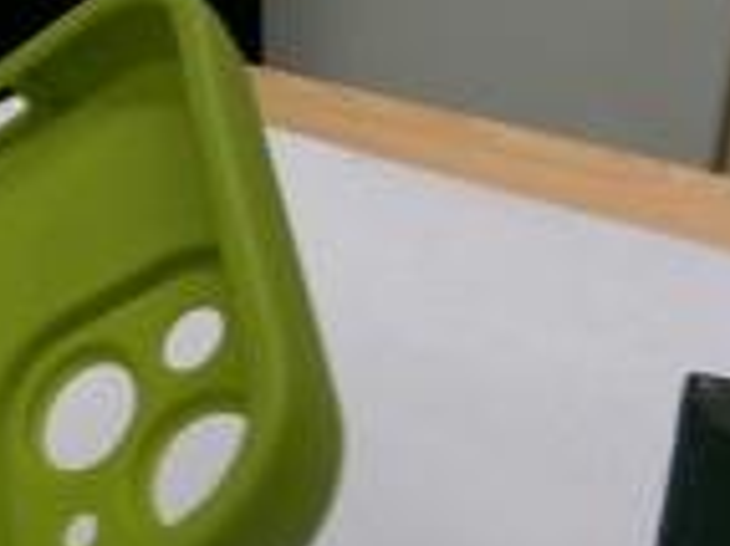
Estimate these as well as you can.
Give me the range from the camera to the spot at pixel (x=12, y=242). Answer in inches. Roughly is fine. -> 5
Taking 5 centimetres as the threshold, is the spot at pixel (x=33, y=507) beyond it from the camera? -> yep
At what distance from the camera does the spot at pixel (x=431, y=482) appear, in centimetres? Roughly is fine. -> 33
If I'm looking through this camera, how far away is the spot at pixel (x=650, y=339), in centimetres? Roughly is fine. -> 40
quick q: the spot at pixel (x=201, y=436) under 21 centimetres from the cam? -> nope
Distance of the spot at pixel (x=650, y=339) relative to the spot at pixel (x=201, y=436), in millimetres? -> 153
